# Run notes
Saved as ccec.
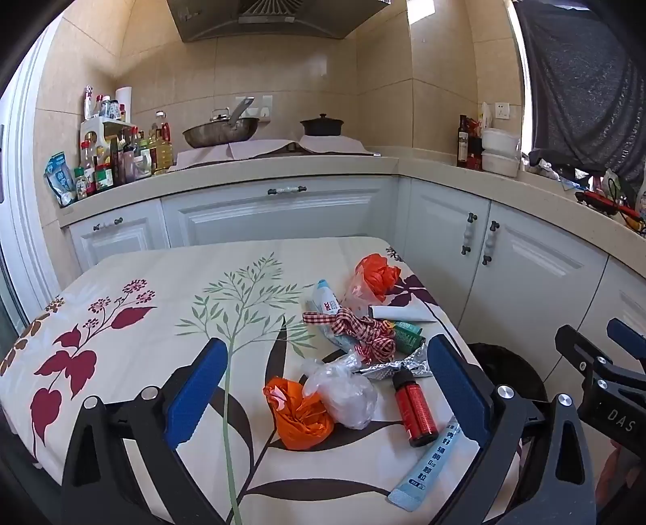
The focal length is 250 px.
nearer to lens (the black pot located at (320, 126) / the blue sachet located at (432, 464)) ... The blue sachet.
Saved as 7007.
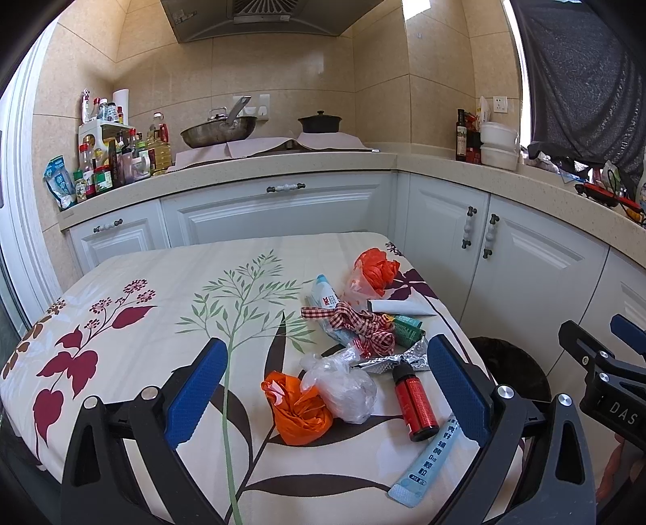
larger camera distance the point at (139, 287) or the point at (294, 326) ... The point at (139, 287).
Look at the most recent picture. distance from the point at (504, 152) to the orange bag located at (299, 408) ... 1.100 m.
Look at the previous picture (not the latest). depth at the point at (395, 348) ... 0.250 m.
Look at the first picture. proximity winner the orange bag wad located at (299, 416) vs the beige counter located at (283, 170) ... The orange bag wad.
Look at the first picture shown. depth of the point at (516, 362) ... 0.419 m.
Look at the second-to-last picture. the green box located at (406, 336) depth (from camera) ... 0.240 m.
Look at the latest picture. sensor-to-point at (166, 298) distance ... 0.331 m.
